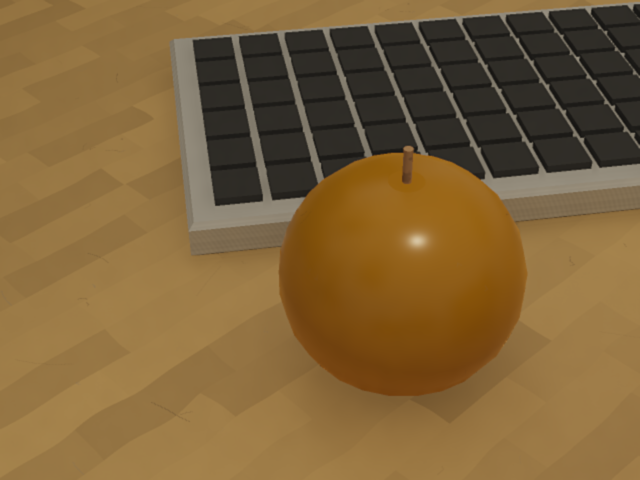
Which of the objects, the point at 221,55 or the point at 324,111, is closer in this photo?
the point at 324,111

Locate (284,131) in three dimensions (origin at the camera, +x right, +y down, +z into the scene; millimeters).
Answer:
(-13, -39, 380)

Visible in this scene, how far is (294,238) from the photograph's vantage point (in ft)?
0.919

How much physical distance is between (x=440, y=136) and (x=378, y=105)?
0.098ft

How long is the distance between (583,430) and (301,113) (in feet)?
0.536

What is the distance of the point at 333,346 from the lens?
10.73 inches

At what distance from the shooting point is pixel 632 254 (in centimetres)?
34.9

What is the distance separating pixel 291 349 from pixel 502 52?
0.565ft

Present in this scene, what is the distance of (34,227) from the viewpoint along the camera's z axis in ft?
1.189

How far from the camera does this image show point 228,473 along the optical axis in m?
0.279

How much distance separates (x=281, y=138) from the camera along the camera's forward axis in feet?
1.228

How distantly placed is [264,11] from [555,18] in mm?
133

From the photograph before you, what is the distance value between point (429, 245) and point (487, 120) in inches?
5.24

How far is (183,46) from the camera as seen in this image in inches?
17.07

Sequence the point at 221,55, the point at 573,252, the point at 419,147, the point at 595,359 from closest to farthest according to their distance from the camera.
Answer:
the point at 595,359
the point at 573,252
the point at 419,147
the point at 221,55

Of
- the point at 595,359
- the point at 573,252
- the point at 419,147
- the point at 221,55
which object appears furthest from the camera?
the point at 221,55

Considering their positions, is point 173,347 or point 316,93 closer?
point 173,347

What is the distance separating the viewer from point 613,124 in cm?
38.0

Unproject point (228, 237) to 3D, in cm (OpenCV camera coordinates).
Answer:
(-3.0, -0.1, 34.5)

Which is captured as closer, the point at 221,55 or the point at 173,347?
the point at 173,347

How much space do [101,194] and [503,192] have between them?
142mm

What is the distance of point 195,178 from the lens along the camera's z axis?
361 millimetres

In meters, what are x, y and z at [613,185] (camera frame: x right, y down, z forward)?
(0.100, -0.019, 0.358)
